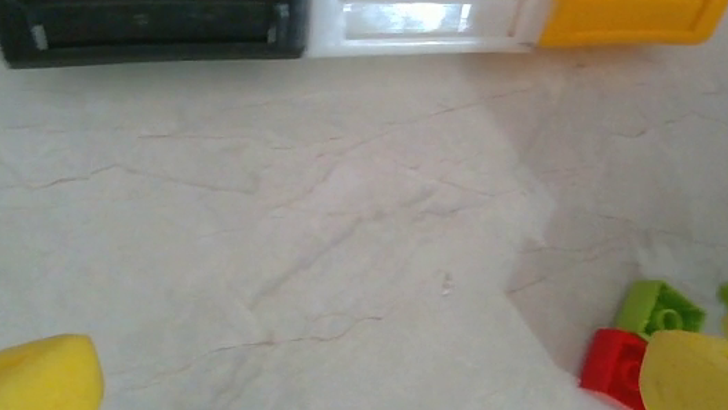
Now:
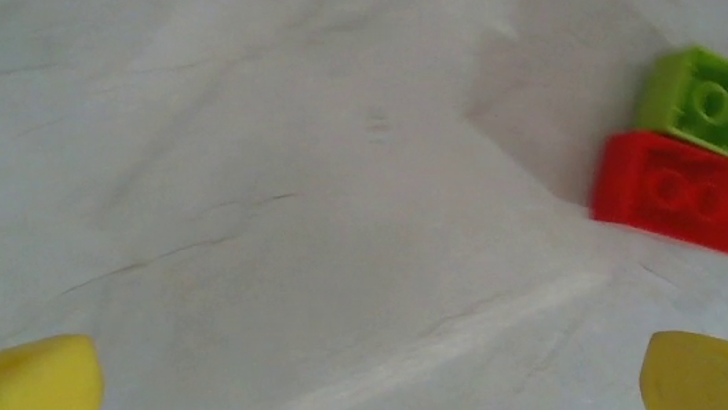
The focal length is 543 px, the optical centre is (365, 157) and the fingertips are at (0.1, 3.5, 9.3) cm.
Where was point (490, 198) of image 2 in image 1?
[512, 354]
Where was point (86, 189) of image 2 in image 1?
[250, 280]
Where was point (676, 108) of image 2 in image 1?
[644, 319]
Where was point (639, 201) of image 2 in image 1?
[615, 381]
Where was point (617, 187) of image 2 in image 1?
[600, 367]
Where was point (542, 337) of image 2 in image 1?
out of view
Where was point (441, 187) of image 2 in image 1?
[481, 338]
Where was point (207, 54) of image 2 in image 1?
[349, 209]
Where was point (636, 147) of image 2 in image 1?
[616, 340]
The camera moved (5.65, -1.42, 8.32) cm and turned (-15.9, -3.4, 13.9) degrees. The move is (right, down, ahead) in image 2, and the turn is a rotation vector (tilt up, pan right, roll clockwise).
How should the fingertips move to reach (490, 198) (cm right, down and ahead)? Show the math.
Same point in image 1: (512, 354)
Lens distortion: small
Corrected for the turn = (512, 354) rotated by (15.9, 3.4, -13.9) degrees = (563, 156)
Parallax in x = 563 − 490 = 73 px
Pixels from centre = 563 − 365 = 198 px
Depth = (focal length × move right − pixels from centre × move ahead) ÷ parallax = (543 × 5.65 − 198 × 8.32) ÷ 73 = (3067.95 − 1647.36) ÷ 73 = 1420.59 ÷ 73 = 19.5 cm
Right of the camera = (x − centre x) × depth ÷ focal length = (490 − 365) × 19.5 ÷ 543 = 4.5 cm
Down from the camera = (y − centre y) × depth ÷ focal length = (198 − 157) × 19.5 ÷ 543 = 1.5 cm
Offset = (right, down, depth) − fingertips = (4.5, 1.5, 19.5) − (0.1, 3.5, 9.3) = (4.4, -2.0, 10.2) cm
Between the fingers? no
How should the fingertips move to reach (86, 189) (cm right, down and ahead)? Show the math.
Same point in image 1: (250, 280)
Lens distortion: small
Corrected for the turn = (250, 280) rotated by (15.9, 3.4, -13.9) degrees = (300, 147)
Parallax in x = 300 − 86 = 214 px
Pixels from centre = 300 − 365 = -65 px
Depth = (focal length × move right − pixels from centre × move ahead) ÷ parallax = (543 × 5.65 − (-65) × 8.32) ÷ 214 = (3067.95 − (-540.8)) ÷ 214 = 3608.75 ÷ 214 = 16.9 cm
Right of the camera = (x − centre x) × depth ÷ focal length = (86 − 365) × 16.9 ÷ 543 = -8.7 cm
Down from the camera = (y − centre y) × depth ÷ focal length = (189 − 157) × 16.9 ÷ 543 = 1.0 cm
Offset = (right, down, depth) − fingertips = (-8.7, 1.0, 16.9) − (0.1, 3.5, 9.3) = (-8.8, -2.5, 7.6) cm
Between the fingers? no
